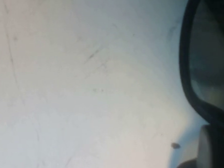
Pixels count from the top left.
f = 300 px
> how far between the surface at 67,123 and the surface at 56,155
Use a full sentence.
The distance of the surface at 67,123 from the surface at 56,155 is about 0.019 metres.
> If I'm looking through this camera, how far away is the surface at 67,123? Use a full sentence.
The z-distance from the camera to the surface at 67,123 is 0.149 metres.
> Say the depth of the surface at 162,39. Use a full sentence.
The camera is separated from the surface at 162,39 by 0.133 metres.
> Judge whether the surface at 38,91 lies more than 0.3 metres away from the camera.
No
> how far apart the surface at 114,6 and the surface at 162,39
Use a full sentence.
The surface at 162,39 lies at a distance from the surface at 114,6 of about 0.025 metres.
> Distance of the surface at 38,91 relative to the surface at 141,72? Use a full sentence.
From the surface at 141,72 to the surface at 38,91 it is 0.049 metres.
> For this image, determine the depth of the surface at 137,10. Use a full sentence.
The camera is separated from the surface at 137,10 by 0.130 metres.
